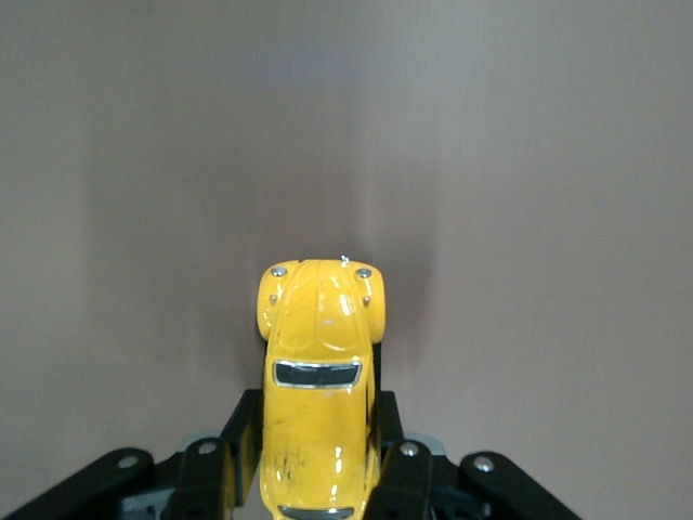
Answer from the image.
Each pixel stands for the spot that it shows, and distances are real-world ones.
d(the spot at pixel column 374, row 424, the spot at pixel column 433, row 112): 122 mm
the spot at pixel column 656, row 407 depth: 177 mm
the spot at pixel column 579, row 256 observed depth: 174 mm
